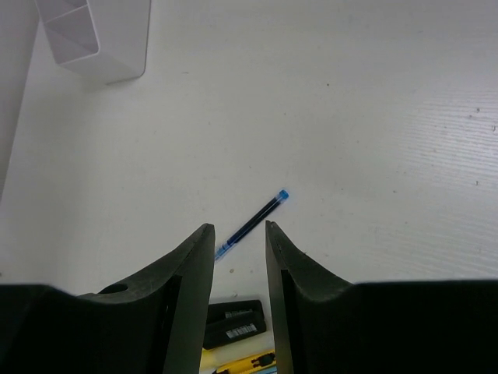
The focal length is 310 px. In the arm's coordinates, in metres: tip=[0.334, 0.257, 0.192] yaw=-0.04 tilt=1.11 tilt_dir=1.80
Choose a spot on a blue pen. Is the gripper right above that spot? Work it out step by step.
Blue pen: at (281, 198)
Where the gripper would land: (328, 234)
Error right in the picture ≈ -0.045 m
Error up in the picture ≈ 0.037 m
Picture right, in the arm's axes = (cos(yaw), sin(yaw)) = (cos(-0.04), sin(-0.04)) = (0.999, -0.040)
Picture up, in the arm's axes = (-sin(yaw), cos(yaw)) = (0.040, 0.999)
Move = error right · picture right + error up · picture up = -0.045 · (0.999, -0.040) + 0.037 · (0.040, 0.999) = (-0.043, 0.039) m
Target = tip + move = (0.334, 0.257) + (-0.043, 0.039) = (0.291, 0.296) m
Distance to move = √((-0.043)² + 0.039²) = 0.058 m
Lined up (within 0.02 m)? 0.058 ≥ 0.02, so no
